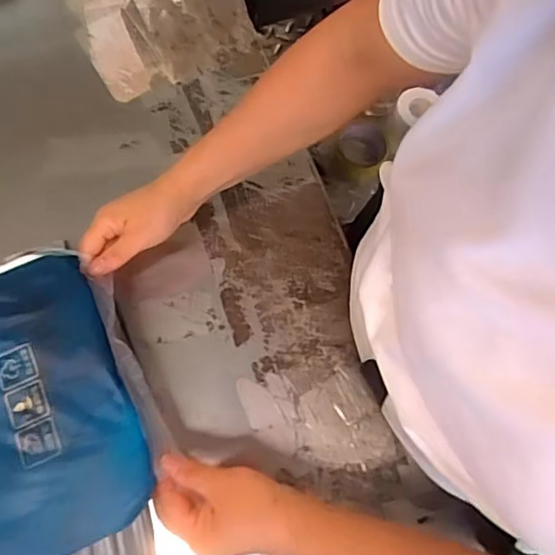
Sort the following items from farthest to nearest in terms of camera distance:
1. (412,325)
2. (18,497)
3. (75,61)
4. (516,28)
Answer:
(75,61) > (18,497) > (412,325) > (516,28)

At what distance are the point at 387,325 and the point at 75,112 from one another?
1.423 feet

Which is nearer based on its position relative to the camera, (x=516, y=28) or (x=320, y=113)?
(x=516, y=28)

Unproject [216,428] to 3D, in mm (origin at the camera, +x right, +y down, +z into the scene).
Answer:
(-61, 140, 578)

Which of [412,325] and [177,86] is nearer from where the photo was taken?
[412,325]

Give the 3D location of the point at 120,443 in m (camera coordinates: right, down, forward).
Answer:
(-0.120, 0.120, 0.448)

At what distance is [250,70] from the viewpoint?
666 mm

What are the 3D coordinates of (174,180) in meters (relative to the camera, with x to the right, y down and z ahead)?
(-0.091, -0.087, 0.482)

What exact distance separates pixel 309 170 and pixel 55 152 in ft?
0.972

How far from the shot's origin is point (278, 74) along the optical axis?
434 millimetres

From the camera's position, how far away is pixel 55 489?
1.439 feet

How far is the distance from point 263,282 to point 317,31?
28.4cm

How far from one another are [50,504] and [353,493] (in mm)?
275

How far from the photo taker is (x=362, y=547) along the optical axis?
1.417ft

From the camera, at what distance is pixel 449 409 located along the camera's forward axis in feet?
1.064

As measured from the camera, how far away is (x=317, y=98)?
43.4 cm

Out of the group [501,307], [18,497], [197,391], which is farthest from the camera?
[197,391]

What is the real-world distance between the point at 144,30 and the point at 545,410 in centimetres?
61.3

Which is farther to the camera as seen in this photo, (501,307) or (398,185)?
(398,185)

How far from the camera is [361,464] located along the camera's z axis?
58.2cm

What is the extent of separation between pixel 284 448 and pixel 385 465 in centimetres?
9.6

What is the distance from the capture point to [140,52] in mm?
656

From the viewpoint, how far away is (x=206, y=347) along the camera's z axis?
1.956ft
